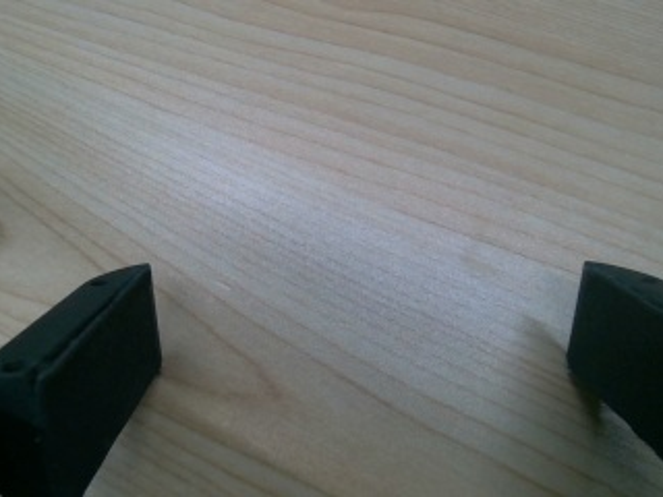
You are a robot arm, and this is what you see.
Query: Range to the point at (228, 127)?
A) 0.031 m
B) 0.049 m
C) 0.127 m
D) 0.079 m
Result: C
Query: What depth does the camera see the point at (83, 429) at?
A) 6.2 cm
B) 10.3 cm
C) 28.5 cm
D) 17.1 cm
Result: A
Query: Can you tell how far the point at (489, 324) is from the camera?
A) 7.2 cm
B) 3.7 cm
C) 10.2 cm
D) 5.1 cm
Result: C
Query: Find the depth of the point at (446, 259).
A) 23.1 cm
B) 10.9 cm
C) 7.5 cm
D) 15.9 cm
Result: B
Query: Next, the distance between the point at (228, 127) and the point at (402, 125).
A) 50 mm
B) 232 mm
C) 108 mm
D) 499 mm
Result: A
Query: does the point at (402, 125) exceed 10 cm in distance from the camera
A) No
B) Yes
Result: B
